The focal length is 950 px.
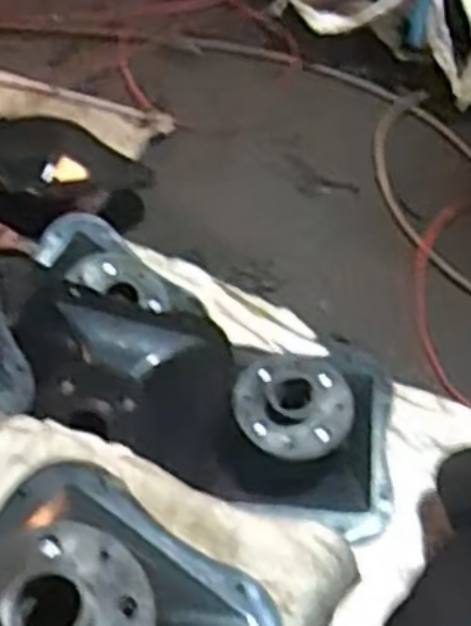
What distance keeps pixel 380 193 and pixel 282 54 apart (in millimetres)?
227

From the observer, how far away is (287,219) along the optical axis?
3.346 ft

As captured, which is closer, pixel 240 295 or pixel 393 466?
pixel 393 466

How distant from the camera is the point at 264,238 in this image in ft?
3.306

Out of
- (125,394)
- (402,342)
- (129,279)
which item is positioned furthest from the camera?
(402,342)

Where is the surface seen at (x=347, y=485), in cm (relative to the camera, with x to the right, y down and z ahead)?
(9.5, 14.8, 81.5)

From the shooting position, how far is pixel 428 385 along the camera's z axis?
0.901 metres

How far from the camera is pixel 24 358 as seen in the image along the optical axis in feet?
2.666

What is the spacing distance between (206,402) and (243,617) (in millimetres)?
298

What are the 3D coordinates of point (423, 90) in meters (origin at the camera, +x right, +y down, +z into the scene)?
(0.213, -0.254, 1.103)

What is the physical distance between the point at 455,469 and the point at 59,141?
54.6 cm

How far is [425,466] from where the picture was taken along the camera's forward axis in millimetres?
844

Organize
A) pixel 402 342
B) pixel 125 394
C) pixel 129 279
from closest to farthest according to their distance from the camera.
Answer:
pixel 125 394 < pixel 129 279 < pixel 402 342

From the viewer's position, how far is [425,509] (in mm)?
827

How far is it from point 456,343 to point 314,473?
223mm

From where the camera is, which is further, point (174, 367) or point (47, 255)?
point (47, 255)

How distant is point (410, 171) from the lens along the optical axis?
3.450 ft

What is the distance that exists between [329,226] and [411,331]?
15.4cm

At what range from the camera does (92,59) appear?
1172 millimetres

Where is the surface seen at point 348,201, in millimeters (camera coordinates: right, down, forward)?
(120, -120, 1030)

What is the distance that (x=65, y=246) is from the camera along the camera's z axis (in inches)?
34.95

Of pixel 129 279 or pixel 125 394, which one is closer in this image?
pixel 125 394

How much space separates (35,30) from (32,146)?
23.5 centimetres
